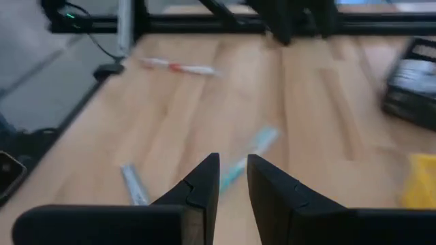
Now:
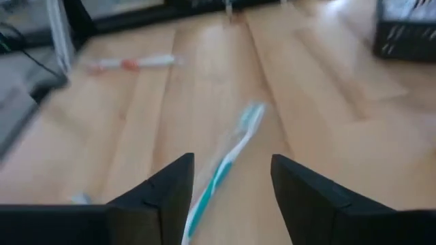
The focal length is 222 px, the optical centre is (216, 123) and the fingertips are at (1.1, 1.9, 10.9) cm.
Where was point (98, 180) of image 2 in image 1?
[139, 157]
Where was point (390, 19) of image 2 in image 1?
[396, 86]
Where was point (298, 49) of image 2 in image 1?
[318, 87]
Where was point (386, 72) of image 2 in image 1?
[385, 125]
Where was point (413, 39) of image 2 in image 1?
[415, 106]
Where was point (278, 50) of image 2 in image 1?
[302, 83]
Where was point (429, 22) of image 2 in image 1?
[427, 97]
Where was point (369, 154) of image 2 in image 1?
[347, 188]
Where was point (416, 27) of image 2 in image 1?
[418, 98]
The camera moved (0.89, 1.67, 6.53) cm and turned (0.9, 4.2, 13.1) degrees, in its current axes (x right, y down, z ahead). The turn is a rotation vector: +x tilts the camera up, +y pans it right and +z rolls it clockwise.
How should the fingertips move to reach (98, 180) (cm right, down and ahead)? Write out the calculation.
Match in image 1: (139, 157)
Lens distortion: small
With the camera's turn undone = (139, 157) rotated by (-0.9, -4.2, -13.1) degrees = (131, 181)
Shift in x = 131 - 98 = 33 px
Pixels from centre = 131 - 216 = -85 px
Depth = (focal length * move right - pixels from centre * move ahead) / shift = (222 * 0.89 - (-85) * 6.53) / 33 = (197.58 - (-555.05)) / 33 = 752.63 / 33 = 22.8 cm
Right of the camera = (x - centre x) * depth / focal length = (98 - 216) * 22.8 / 222 = -12.1 cm
Down from the camera = (y - centre y) * depth / focal length = (180 - 123) * 22.8 / 222 = 5.9 cm
From the fingertips = (right, down, depth) - fingertips = (-12.1, 5.9, 22.8) - (1.1, 1.9, 10.9) = (-13.2, 4.0, 11.9) cm
Between the fingers? no
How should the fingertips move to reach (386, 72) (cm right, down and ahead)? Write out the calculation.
Match in image 1: (385, 125)
Lens distortion: small
With the camera's turn undone = (385, 125) rotated by (-0.9, -4.2, -13.1) degrees = (357, 94)
Shift in x = 357 - 386 = -29 px
Pixels from centre = 357 - 216 = 141 px
Depth = (focal length * move right - pixels from centre * move ahead) / shift = (222 * 0.89 - 141 * 6.53) / (-29) = (197.58 - 920.73) / (-29) = -723.15 / (-29) = 24.9 cm
Right of the camera ~ 19.4 cm
Down from the camera ~ -5.9 cm
From the fingertips = (right, down, depth) - fingertips = (19.4, -5.9, 24.9) - (1.1, 1.9, 10.9) = (18.3, -7.8, 14.0) cm
Between the fingers? no
